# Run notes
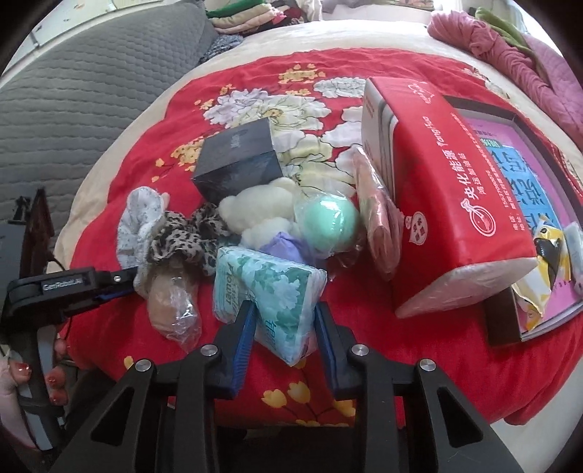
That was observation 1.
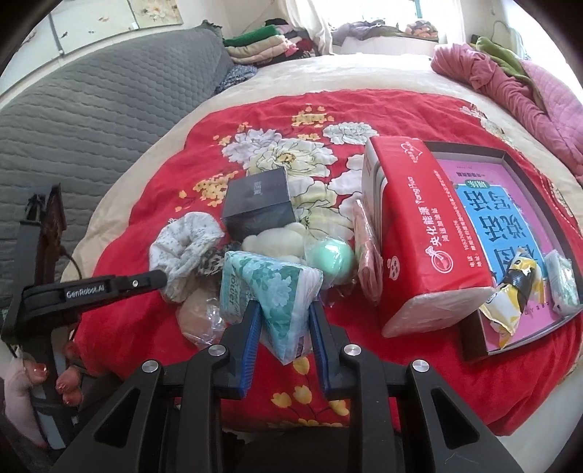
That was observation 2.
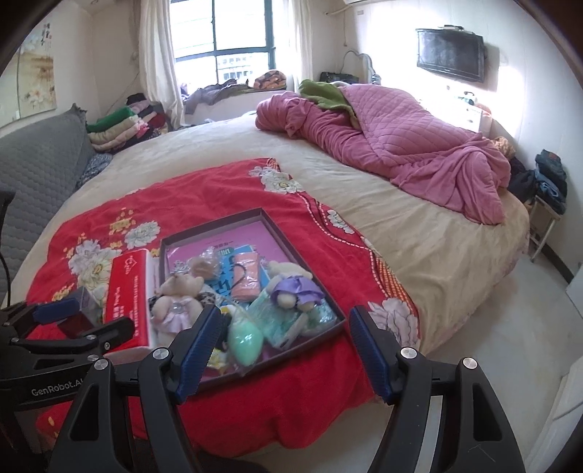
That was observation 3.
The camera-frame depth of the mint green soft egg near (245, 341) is 23.2cm.
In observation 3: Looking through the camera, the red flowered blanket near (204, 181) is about 63.1cm away.
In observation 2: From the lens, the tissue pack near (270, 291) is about 12.0cm away.
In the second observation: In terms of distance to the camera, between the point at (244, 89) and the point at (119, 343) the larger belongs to the point at (244, 89).
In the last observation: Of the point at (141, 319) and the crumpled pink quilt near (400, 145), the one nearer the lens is the point at (141, 319).
